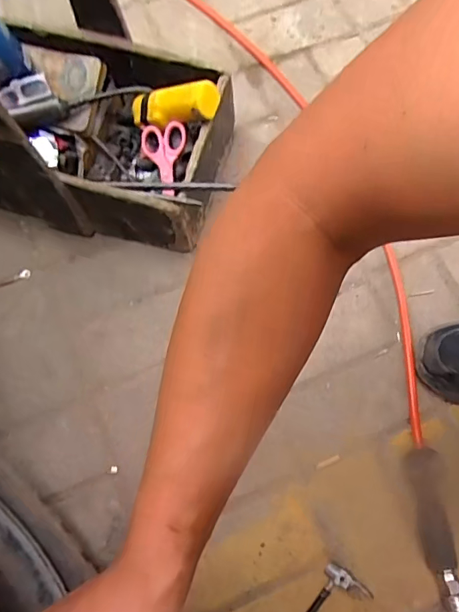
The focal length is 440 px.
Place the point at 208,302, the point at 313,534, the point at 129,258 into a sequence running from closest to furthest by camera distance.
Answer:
the point at 208,302 < the point at 313,534 < the point at 129,258

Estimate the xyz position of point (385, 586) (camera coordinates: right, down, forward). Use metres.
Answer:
(0.180, 0.324, 0.438)

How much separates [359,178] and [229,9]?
0.77 metres

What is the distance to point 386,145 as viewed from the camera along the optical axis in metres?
0.18

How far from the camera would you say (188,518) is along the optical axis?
214 millimetres

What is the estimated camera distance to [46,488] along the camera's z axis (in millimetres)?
518

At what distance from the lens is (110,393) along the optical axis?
0.56 m

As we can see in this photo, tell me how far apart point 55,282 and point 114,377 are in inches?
6.51

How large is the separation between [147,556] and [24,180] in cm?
51.5

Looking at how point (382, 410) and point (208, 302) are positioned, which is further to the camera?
point (382, 410)

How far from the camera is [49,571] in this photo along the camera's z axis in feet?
1.27

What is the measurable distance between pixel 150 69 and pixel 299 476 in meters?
0.57

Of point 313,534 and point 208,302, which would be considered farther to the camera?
point 313,534

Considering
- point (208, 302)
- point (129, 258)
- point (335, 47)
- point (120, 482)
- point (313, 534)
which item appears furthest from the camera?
point (335, 47)

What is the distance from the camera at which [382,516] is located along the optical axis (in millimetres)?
471

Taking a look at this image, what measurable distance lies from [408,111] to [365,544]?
0.46m

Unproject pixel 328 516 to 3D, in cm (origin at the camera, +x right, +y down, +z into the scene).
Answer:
(11.9, 25.4, 47.7)

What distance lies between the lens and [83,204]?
607 millimetres

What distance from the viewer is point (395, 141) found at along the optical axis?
0.18m

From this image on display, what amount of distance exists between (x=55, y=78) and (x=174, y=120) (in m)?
0.20

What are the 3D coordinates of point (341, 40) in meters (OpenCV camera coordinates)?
(0.194, -0.421, 0.796)

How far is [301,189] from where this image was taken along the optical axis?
0.704ft

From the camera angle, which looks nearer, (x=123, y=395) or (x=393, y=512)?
(x=393, y=512)
